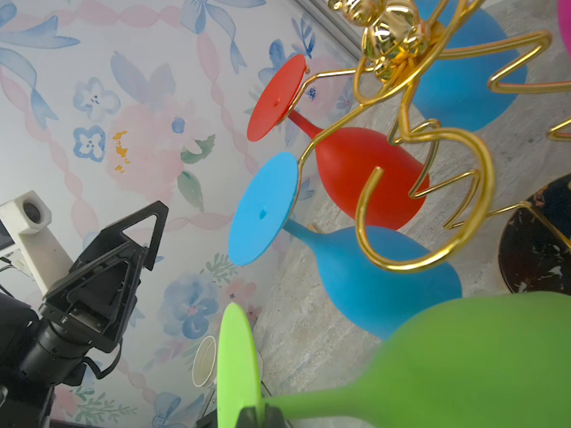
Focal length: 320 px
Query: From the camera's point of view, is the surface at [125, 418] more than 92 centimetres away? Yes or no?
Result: No.
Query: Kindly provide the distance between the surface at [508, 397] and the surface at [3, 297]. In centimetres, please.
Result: 39.4 centimetres.
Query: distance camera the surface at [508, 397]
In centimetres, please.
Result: 11.7 centimetres.
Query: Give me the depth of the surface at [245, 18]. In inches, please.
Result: 28.1 inches.
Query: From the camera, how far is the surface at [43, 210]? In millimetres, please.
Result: 286 millimetres.
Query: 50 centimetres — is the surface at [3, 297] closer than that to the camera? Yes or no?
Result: Yes.
